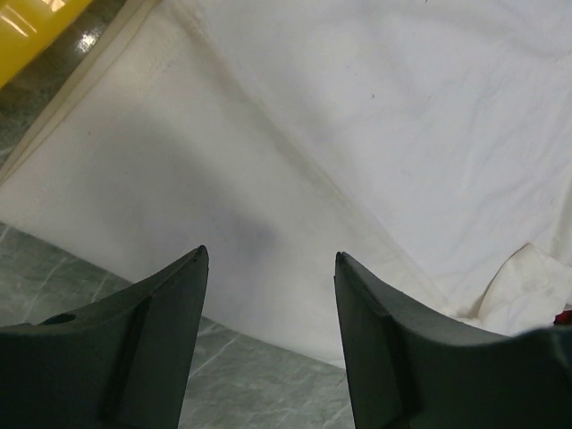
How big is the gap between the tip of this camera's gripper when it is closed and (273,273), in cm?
7.9

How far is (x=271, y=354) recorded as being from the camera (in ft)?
0.820

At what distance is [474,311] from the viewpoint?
1.283 feet

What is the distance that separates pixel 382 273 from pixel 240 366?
0.129 metres

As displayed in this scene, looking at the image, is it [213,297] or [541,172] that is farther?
[541,172]

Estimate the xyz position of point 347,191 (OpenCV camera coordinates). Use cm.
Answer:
(4.2, -1.7, 23.7)

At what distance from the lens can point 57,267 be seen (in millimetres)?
162

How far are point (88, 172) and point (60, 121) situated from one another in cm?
2.4

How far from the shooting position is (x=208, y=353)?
22.2 cm

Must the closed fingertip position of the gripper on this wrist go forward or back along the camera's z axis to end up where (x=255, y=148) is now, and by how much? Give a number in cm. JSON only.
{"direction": "forward", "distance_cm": 4.4}

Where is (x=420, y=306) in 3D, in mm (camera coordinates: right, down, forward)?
(35, 23, 90)

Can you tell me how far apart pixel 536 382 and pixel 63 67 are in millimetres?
174

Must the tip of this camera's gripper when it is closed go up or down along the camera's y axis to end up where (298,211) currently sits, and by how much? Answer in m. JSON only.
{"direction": "up", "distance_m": 0.021}

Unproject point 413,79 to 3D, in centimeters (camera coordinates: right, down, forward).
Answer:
(8.8, -9.4, 23.7)

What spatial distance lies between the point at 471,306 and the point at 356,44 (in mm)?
312

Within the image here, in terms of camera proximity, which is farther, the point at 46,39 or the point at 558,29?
the point at 558,29

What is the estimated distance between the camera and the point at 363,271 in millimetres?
121

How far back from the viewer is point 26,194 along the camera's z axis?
5.76 inches

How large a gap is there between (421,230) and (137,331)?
0.853ft

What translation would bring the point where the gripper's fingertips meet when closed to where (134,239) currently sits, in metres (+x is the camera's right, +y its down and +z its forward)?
(-0.070, -0.006, 0.026)

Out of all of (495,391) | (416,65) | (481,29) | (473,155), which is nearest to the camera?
(495,391)

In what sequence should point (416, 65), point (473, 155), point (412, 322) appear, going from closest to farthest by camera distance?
point (412, 322), point (416, 65), point (473, 155)

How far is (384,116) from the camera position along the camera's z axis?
0.769 feet

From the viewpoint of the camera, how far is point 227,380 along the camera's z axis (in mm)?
237

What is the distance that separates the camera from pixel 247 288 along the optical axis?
22.0 centimetres

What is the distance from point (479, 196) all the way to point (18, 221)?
34.5cm

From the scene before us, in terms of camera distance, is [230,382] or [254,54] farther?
[230,382]
